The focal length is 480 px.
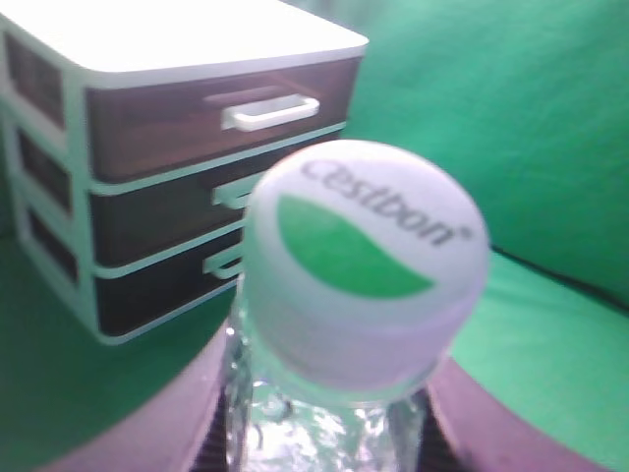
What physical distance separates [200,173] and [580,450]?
48.8cm

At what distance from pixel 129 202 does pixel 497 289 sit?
0.52m

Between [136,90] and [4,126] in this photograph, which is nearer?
[136,90]

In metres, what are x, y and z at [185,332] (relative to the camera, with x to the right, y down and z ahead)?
(-0.147, 0.129, 0.553)

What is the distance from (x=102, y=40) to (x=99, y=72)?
0.07 metres

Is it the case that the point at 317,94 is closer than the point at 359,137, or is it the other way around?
the point at 317,94

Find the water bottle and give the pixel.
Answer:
(354, 315)

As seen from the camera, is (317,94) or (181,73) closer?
(181,73)

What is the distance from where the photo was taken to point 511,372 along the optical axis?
0.58 m

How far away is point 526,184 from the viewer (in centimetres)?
68.9

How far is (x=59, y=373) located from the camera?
482 millimetres

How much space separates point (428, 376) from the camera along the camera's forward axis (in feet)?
0.27

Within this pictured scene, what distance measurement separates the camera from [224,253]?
1.894ft

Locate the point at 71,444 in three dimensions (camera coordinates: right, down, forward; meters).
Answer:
(-0.213, 0.197, 0.427)

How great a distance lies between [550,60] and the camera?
0.61 meters

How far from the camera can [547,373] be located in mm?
591

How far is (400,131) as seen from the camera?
2.587 feet

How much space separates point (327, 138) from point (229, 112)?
6.62 inches
